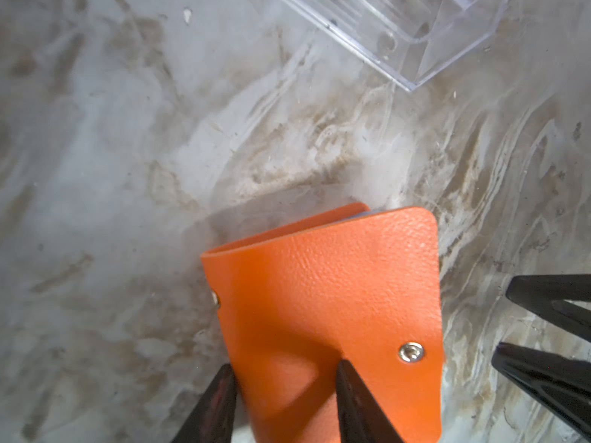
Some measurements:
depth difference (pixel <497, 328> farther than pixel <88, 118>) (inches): 3
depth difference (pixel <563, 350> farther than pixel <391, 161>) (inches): 2
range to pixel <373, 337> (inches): 4
